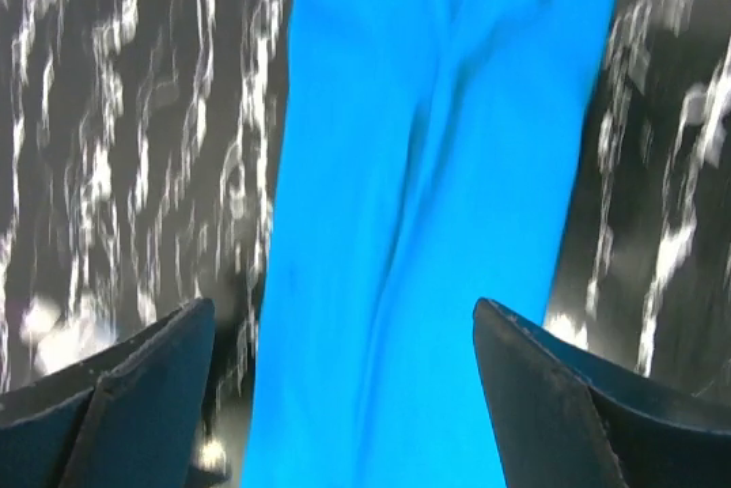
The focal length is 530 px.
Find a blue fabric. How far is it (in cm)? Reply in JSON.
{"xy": [449, 26], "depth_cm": 35.6}
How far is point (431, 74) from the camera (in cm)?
36.5
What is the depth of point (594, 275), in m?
0.346
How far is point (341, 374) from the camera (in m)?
0.424
